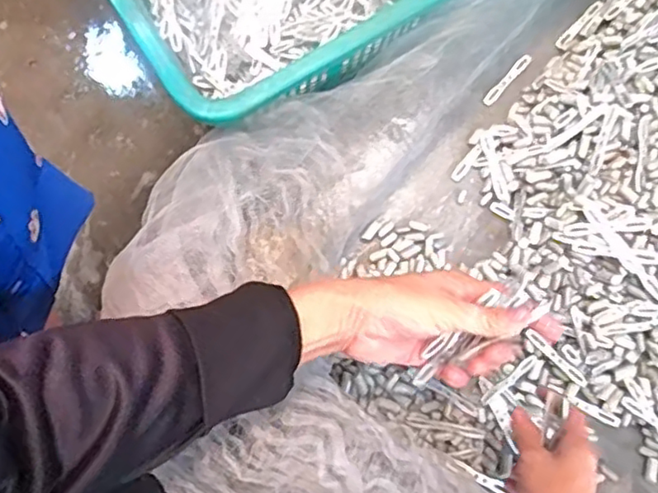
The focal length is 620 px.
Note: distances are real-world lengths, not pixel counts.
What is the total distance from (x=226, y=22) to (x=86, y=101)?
0.528 ft

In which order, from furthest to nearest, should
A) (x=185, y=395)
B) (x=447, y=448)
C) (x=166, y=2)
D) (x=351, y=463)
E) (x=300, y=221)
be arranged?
(x=166, y=2)
(x=447, y=448)
(x=300, y=221)
(x=351, y=463)
(x=185, y=395)

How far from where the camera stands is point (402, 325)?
1.256ft

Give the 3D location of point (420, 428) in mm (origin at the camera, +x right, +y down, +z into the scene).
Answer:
(79, 157, 533)

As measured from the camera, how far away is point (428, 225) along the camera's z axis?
588mm

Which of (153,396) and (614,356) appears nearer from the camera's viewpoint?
(153,396)

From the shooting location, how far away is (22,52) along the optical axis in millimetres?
624

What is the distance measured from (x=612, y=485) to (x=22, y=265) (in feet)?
1.666

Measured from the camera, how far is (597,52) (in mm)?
614

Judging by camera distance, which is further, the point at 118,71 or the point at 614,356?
the point at 118,71

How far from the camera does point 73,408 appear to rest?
0.942 feet

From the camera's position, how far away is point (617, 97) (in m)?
0.575

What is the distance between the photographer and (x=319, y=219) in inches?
20.13

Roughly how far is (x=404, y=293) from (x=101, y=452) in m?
0.195

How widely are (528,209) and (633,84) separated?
0.158 meters

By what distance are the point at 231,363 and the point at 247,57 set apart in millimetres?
345

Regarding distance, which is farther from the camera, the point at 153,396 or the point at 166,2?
the point at 166,2

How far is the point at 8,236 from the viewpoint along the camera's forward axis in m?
0.330

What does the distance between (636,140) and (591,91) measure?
6.5 cm

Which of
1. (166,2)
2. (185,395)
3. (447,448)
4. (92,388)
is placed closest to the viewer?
(92,388)

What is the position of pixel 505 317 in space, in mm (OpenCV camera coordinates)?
(110, 45, 385)

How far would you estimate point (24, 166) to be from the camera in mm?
344

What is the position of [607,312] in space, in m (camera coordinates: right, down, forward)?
(0.244, 0.058, 0.539)
